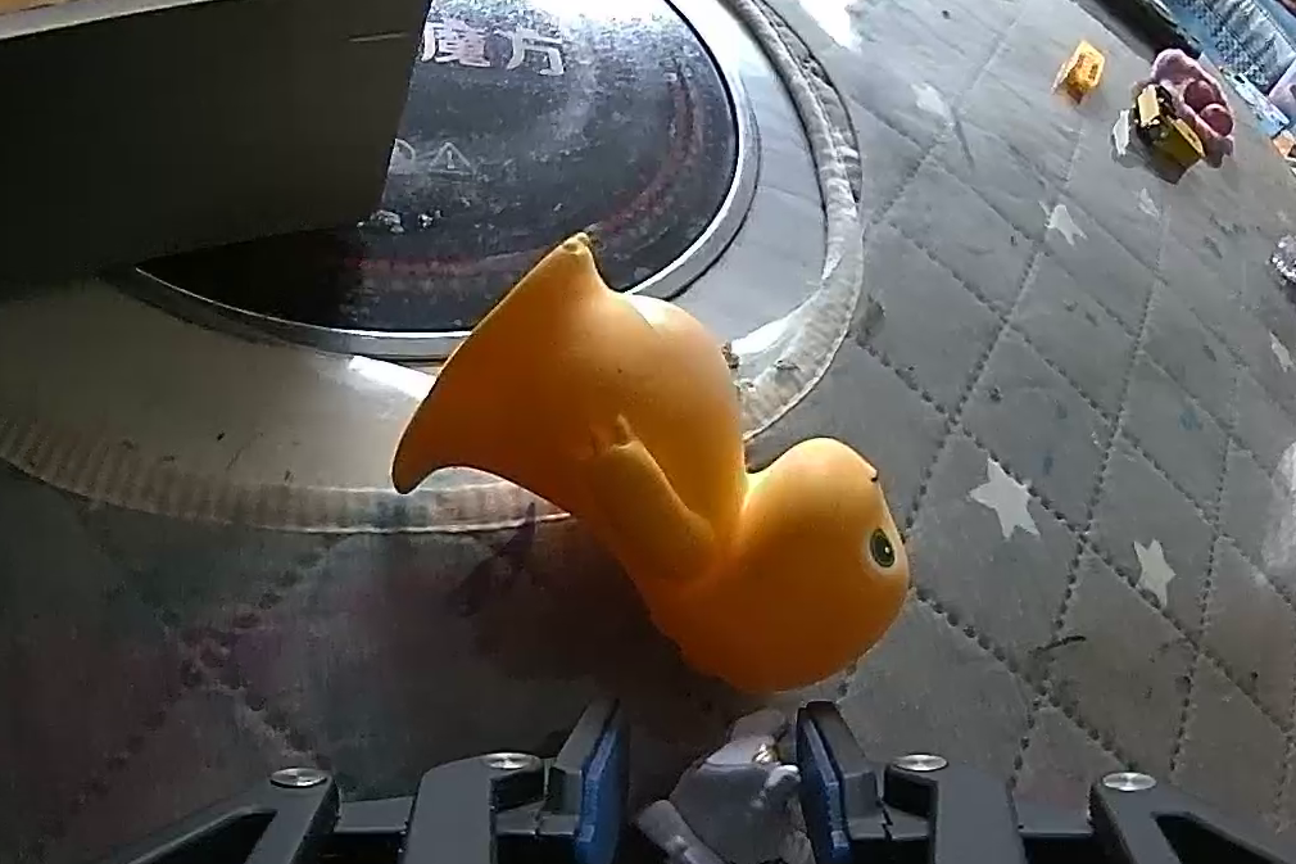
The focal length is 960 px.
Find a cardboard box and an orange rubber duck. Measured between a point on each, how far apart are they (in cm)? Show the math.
Cardboard box: at (66, 103), depth ≈ 12.3 cm
Orange rubber duck: at (706, 514), depth ≈ 15.5 cm
Gap across the image ≈ 12.8 cm
Depth gap = 15.5 − 12.3 = 3.2 cm
Total distance = √(gap across the image² + depth gap²) = √(12.8² + 3.2²) = 13.2 cm
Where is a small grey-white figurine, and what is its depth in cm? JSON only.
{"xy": [738, 796], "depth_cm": 14.0}
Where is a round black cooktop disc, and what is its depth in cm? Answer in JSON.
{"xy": [578, 143], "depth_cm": 25.0}
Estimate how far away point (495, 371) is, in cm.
15.0
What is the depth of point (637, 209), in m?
0.245
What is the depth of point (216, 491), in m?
0.159
